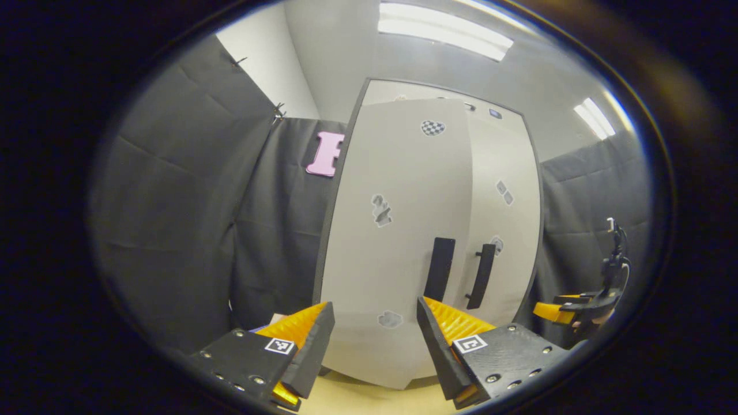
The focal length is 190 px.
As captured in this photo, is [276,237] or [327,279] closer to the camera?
[327,279]

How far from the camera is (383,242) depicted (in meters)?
0.338

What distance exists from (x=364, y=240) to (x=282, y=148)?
109.0cm

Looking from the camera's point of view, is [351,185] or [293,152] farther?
[293,152]

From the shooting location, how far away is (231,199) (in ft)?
2.817

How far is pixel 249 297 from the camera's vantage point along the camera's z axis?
31.76 inches

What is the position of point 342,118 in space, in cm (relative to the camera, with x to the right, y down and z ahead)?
(-47.0, -172.7, 273.9)

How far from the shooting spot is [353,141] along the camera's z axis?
42.3cm

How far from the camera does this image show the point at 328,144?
46.40 inches

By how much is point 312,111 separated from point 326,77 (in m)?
0.673

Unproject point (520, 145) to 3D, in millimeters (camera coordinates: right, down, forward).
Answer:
(461, -220, 389)

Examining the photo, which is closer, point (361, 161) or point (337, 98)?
point (361, 161)

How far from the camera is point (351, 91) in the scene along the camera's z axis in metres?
2.095

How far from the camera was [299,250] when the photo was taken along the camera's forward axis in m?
0.976

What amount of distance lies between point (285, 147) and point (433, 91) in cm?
103.0

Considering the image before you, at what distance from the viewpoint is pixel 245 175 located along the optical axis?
949 millimetres

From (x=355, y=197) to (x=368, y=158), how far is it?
0.103 metres
